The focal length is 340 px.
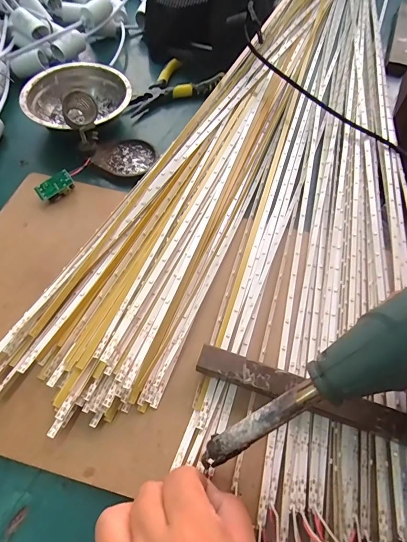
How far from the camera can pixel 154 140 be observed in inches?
17.03

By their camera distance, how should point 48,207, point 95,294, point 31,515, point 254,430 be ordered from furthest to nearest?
point 48,207 > point 95,294 > point 31,515 > point 254,430

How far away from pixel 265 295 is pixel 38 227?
0.786 ft

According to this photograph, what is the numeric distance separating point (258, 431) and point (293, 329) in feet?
0.371

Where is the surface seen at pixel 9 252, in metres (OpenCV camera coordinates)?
(-0.190, -0.018, 0.334)

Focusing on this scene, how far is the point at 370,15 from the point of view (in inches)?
21.13

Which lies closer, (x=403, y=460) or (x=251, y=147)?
(x=403, y=460)

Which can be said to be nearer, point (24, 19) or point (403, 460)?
point (403, 460)

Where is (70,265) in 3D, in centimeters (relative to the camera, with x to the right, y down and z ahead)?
(-12.1, -0.5, 31.2)

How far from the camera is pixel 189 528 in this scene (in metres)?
0.171

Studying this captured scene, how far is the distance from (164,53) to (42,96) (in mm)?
190

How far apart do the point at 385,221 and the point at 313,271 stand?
0.105 metres

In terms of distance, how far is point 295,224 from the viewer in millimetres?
360

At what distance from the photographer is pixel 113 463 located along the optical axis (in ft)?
0.802

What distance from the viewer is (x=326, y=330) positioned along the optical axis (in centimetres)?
30.0

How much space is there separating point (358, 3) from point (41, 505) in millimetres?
764

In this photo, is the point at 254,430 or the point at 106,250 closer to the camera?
the point at 254,430

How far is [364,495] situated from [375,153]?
1.165 feet

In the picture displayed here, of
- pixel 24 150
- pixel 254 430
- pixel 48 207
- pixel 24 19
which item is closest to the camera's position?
pixel 254 430

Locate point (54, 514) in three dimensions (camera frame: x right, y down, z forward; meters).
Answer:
(-0.100, 0.163, 0.229)

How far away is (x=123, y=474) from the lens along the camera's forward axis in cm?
24.1

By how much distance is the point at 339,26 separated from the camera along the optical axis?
1.769 ft

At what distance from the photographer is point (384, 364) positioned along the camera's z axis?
0.580 feet
